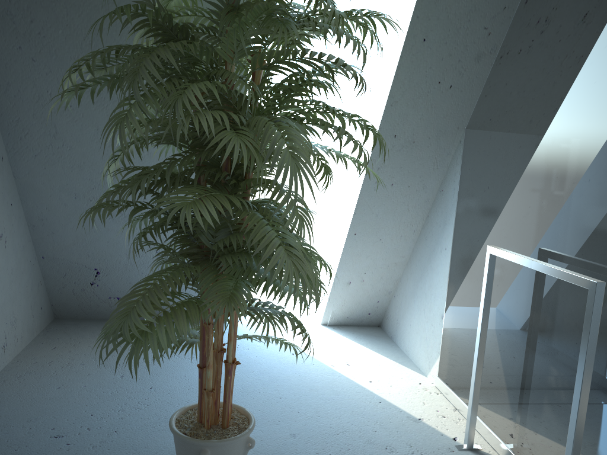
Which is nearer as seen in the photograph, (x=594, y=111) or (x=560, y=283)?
(x=594, y=111)

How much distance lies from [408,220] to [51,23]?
80.3 inches

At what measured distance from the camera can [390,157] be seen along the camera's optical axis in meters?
2.74

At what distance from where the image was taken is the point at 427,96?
2.50 meters

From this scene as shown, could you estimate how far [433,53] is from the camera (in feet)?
7.70

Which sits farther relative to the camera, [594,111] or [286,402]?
[286,402]

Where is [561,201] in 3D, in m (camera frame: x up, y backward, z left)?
(0.09, -1.87, -0.92)

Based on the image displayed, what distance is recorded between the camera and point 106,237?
298 cm

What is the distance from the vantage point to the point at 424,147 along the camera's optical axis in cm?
271

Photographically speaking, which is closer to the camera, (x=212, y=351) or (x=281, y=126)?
(x=281, y=126)

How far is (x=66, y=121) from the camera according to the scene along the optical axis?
244 centimetres

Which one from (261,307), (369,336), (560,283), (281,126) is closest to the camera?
(281,126)

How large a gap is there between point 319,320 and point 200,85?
272 cm

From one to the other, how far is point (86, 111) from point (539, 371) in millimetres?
2198

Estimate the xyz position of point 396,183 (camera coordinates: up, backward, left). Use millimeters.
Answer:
(238, -2869, -510)

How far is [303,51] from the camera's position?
4.78 ft

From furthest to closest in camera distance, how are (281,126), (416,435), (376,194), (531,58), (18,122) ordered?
(376,194) > (18,122) > (416,435) > (531,58) > (281,126)

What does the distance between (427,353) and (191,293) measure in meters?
1.51

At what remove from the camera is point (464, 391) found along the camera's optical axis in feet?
8.20

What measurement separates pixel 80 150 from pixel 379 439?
1.93 meters

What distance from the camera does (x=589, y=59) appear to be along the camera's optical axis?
177 cm

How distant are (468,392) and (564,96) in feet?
4.52

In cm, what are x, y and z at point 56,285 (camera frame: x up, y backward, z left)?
(-35, -322, 152)
